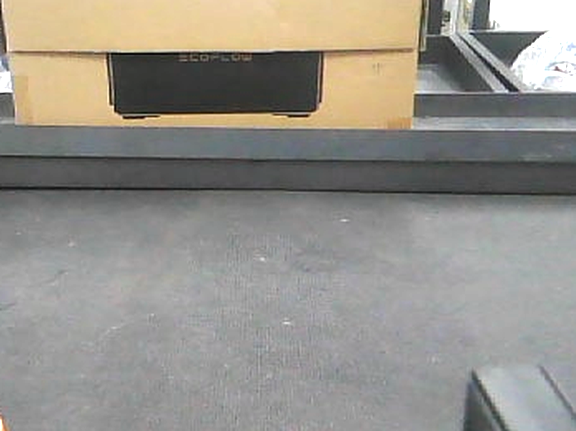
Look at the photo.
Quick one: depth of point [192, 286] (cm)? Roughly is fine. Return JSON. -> {"value_cm": 72}
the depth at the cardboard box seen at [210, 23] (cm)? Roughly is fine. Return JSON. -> {"value_cm": 86}
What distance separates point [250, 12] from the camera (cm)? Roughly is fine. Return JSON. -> {"value_cm": 86}
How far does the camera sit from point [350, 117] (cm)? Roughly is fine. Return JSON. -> {"value_cm": 92}
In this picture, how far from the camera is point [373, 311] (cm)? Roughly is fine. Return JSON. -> {"value_cm": 70}
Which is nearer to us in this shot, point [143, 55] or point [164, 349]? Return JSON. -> {"value": "point [164, 349]"}
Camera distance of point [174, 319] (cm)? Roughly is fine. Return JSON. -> {"value_cm": 67}
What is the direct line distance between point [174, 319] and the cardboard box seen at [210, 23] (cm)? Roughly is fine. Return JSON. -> {"value_cm": 34}
